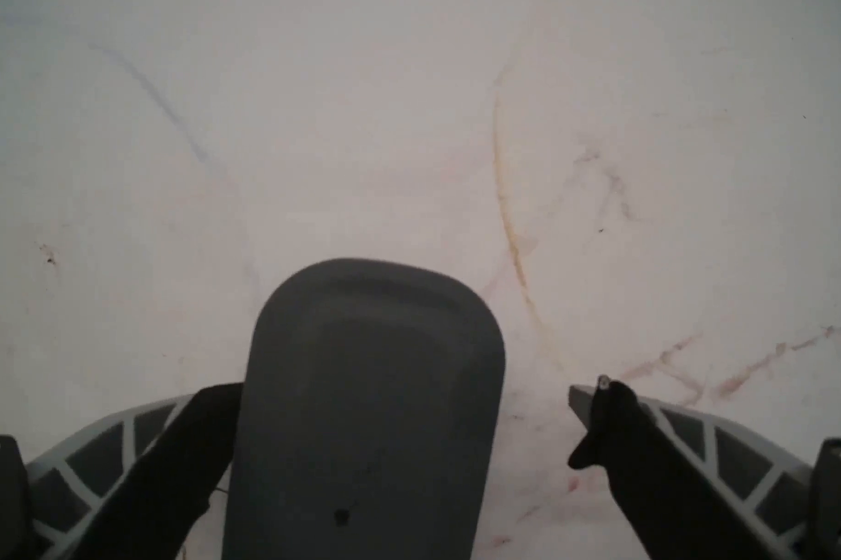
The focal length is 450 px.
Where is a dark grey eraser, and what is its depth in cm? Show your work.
Position in the image: (360, 496)
Edge pixels: (231, 470), (479, 513)
Size in pixels = sqrt((479 - 231)^2 + (513 - 470)^2) = 252 px
Actual size: about 5.8 cm
Distance = focal length * actual size / size in pixels = 450 * 5.8 / 252 = 10.4 cm
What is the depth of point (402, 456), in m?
0.10
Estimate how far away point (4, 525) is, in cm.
4.6
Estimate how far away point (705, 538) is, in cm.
6.1
